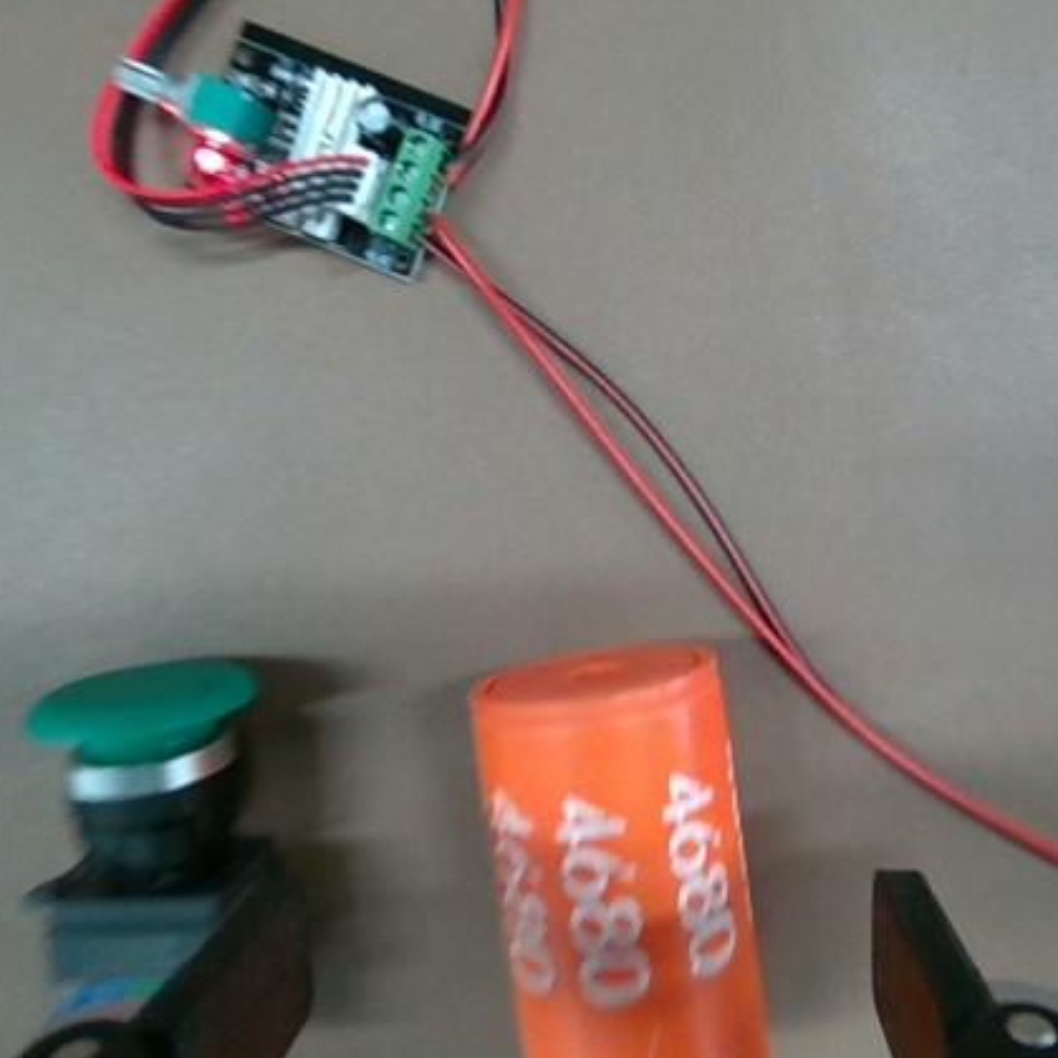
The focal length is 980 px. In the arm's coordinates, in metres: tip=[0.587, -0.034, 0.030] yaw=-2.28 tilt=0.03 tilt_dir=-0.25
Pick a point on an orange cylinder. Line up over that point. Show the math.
Orange cylinder: at (627, 885)
Spot straight below the gripper: (595, 898)
Offset right in the picture ≈ 0.006 m
Offset up in the picture ≈ 0.004 m
Picture right, in the arm's axes = (cos(yaw), sin(yaw)) = (cos(-2.28), sin(-2.28)) = (-0.651, -0.759)
Picture up, in the arm's axes = (-sin(yaw), cos(yaw)) = (0.759, -0.651)
Move = offset right × picture right + offset up × picture up = 0.006 × (-0.651, -0.759) + 0.004 × (0.759, -0.651) = (-0.001, -0.007) m
Goal = tip + move = (0.587, -0.034) + (-0.001, -0.007) = (0.586, -0.041) m
Length of the move = √((-0.001)² + (-0.007)²) = 0.007 m
Lined up already (within 0.02 m)? 0.007 < 0.02, so yes
